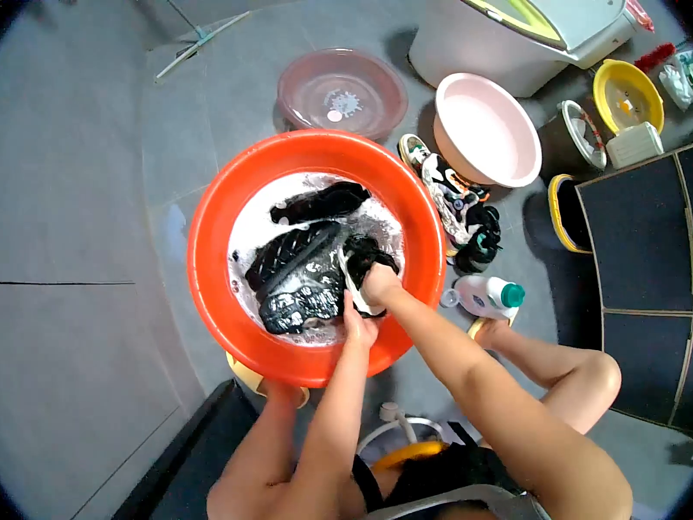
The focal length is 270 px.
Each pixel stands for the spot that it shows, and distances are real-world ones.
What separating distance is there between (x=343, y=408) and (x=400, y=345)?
8.11 inches

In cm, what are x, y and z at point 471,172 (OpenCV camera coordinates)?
(40.4, -28.3, 76.1)

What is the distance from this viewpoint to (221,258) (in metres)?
0.567

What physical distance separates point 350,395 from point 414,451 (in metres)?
0.284

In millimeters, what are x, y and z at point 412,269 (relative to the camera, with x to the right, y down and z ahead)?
(150, 21, 597)

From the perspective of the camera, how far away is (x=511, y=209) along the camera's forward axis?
768 mm

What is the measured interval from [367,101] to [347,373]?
70.9 centimetres

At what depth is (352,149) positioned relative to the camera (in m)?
0.536

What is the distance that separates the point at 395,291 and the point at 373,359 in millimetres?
144

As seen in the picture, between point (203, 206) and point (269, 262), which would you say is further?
point (269, 262)

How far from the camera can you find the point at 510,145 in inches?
28.92

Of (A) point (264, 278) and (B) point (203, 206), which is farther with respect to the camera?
(A) point (264, 278)

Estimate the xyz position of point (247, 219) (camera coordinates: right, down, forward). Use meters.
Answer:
(-0.231, -0.095, 0.593)

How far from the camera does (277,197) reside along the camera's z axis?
60.6cm

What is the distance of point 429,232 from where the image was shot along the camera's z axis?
0.543 meters

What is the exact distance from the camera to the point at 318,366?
52.7 cm

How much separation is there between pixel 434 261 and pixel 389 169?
0.714ft

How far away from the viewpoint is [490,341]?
61.2 centimetres

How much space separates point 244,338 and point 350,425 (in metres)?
0.300

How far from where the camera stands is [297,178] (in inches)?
24.22

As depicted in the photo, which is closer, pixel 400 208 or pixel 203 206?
pixel 203 206
